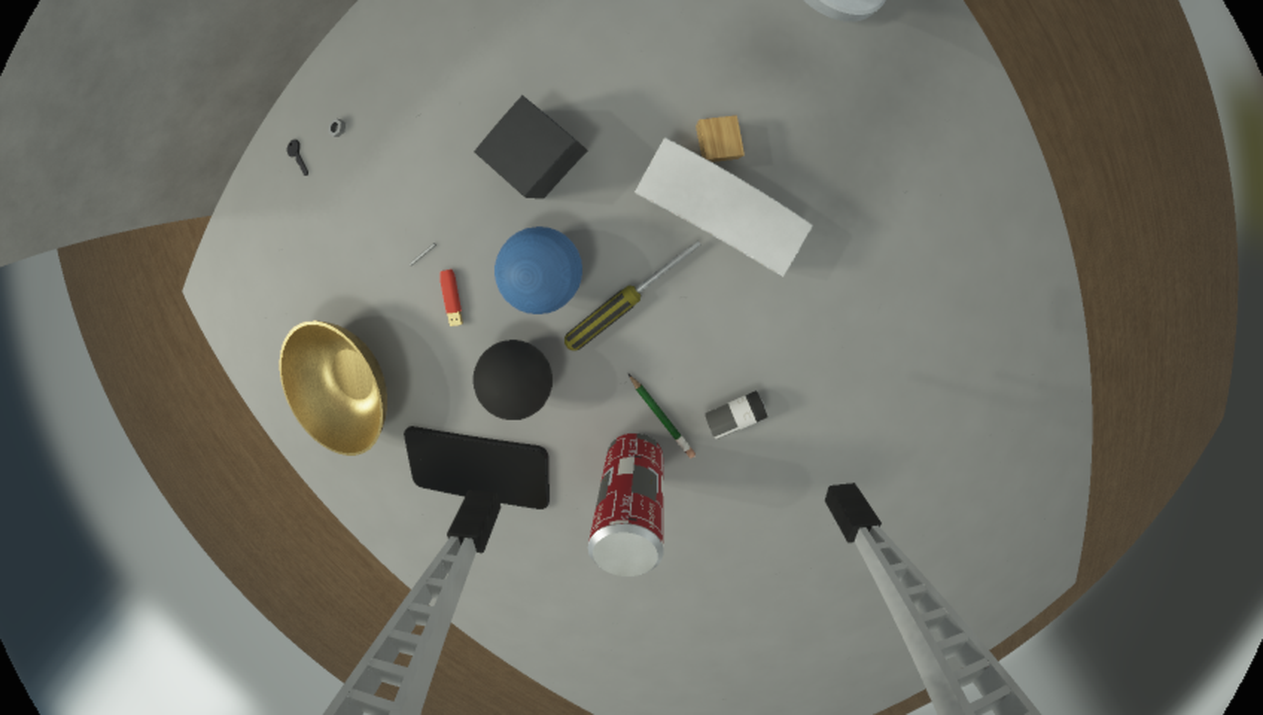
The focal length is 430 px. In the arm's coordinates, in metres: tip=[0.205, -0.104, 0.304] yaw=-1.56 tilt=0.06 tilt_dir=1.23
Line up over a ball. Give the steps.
Ball: at (538, 270)
Going straight down, the gripper lands at: (661, 313)
Offset right in the picture ≈ -0.083 m
Offset up in the picture ≈ 0.047 m
Picture right, in the arm's axes = (cos(yaw), sin(yaw)) = (cos(-1.56), sin(-1.56)) = (0.011, -1.000)
Picture up, in the arm's axes = (-sin(yaw), cos(yaw)) = (1.000, 0.011)
Move = offset right × picture right + offset up × picture up = -0.083 × (0.011, -1.000) + 0.047 × (1.000, 0.011) = (0.046, 0.084) m
Goal = tip + move = (0.205, -0.104) + (0.046, 0.084) = (0.251, -0.020) m
Distance to move = √(0.046² + 0.084²) = 0.096 m
Lined up to begin with (within 0.02 m)? 0.096 ≥ 0.02, so no
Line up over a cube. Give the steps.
Cube: at (529, 149)
Going straight down, the gripper lands at: (661, 313)
Offset right in the picture ≈ -0.091 m
Offset up in the picture ≈ 0.131 m
Picture right, in the arm's axes = (cos(yaw), sin(yaw)) = (cos(-1.56), sin(-1.56)) = (0.011, -1.000)
Picture up, in the arm's axes = (-sin(yaw), cos(yaw)) = (1.000, 0.011)
Move = offset right × picture right + offset up × picture up = -0.091 × (0.011, -1.000) + 0.131 × (1.000, 0.011) = (0.130, 0.092) m
Goal = tip + move = (0.205, -0.104) + (0.130, 0.092) = (0.335, -0.012) m
Distance to move = √(0.130² + 0.092²) = 0.159 m
Lined up to begin with (within 0.02 m)? 0.159 ≥ 0.02, so no
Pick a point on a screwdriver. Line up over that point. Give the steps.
Screwdriver: at (617, 306)
Going straight down, the gripper lands at: (661, 313)
Offset right in the picture ≈ -0.035 m
Offset up in the picture ≈ 0.010 m
Picture right, in the arm's axes = (cos(yaw), sin(yaw)) = (cos(-1.56), sin(-1.56)) = (0.011, -1.000)
Picture up, in the arm's axes = (-sin(yaw), cos(yaw)) = (1.000, 0.011)
Move = offset right × picture right + offset up × picture up = -0.035 × (0.011, -1.000) + 0.010 × (1.000, 0.011) = (0.010, 0.035) m
Goal = tip + move = (0.205, -0.104) + (0.010, 0.035) = (0.215, -0.069) m
Distance to move = √(0.010² + 0.035²) = 0.036 m
Lined up to begin with (within 0.02 m)? 0.036 ≥ 0.02, so no
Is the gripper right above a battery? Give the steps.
Battery: at (736, 414)
Going straight down, the gripper lands at: (661, 313)
Offset right in the picture ≈ 0.065 m
Offset up in the picture ≈ -0.081 m
Picture right, in the arm's axes = (cos(yaw), sin(yaw)) = (cos(-1.56), sin(-1.56)) = (0.011, -1.000)
Picture up, in the arm's axes = (-sin(yaw), cos(yaw)) = (1.000, 0.011)
Move = offset right × picture right + offset up × picture up = 0.065 × (0.011, -1.000) + (-0.081) × (1.000, 0.011) = (-0.080, -0.066) m
Goal = tip + move = (0.205, -0.104) + (-0.080, -0.066) = (0.125, -0.170) m
Distance to move = √((-0.080)² + (-0.066)²) = 0.104 m
Lined up (within 0.02 m)? 0.104 ≥ 0.02, so no
